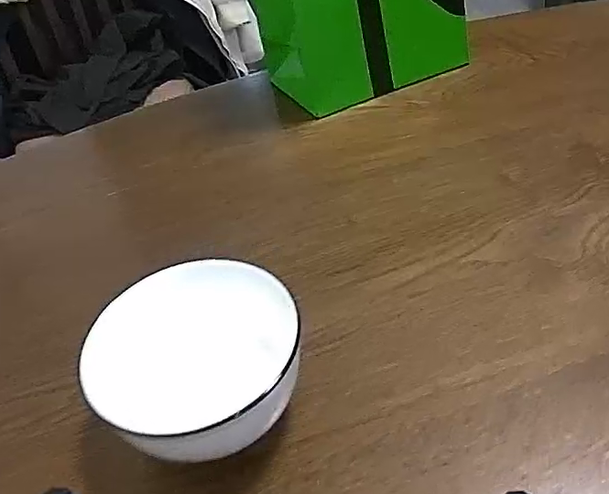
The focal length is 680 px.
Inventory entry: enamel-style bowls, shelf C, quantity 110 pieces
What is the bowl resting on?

A wooden table

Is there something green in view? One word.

Yes

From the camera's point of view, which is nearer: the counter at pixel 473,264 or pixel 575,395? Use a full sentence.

Between the counter at pixel 473,264 and pixel 575,395, the one more in the foreground is pixel 575,395.

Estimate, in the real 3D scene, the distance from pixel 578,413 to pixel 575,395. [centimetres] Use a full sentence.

The distance from pixel 578,413 to pixel 575,395 is 1.2 centimetres.

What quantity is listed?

The listed quantity is 110 pieces.

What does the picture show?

A white bowl with a dark rim sits on a brown wooden table, with a bright green object with a black stripe and some dark cloth in the background.

